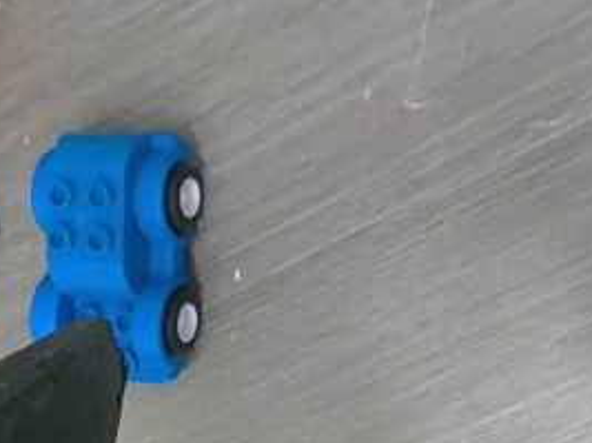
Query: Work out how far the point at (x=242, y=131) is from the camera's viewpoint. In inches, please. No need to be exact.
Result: I'd estimate 15 inches.
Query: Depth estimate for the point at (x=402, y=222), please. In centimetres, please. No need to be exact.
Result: Close to 36 centimetres.
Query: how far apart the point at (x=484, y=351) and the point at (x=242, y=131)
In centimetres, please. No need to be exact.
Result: Around 13 centimetres, point to point.
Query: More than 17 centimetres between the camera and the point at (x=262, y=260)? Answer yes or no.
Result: Yes
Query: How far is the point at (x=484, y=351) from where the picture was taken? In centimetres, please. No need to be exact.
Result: The point at (x=484, y=351) sits about 35 centimetres away.
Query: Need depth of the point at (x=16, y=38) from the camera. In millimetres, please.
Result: It's about 414 millimetres away.
